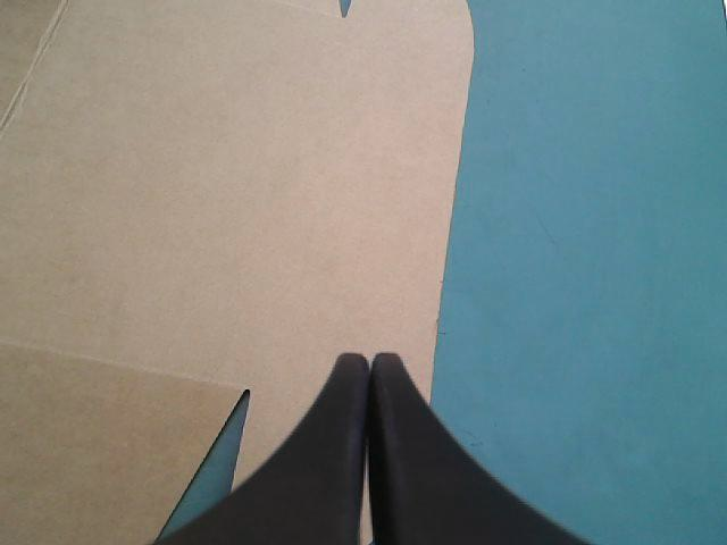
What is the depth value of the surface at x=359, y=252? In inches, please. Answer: 13.8 inches
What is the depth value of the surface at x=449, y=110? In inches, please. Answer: 15.8 inches
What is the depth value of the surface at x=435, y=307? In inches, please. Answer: 13.6 inches
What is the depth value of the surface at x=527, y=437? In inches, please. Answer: 12.7 inches
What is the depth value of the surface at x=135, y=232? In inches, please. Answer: 13.2 inches
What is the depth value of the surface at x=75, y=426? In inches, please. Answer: 11.4 inches
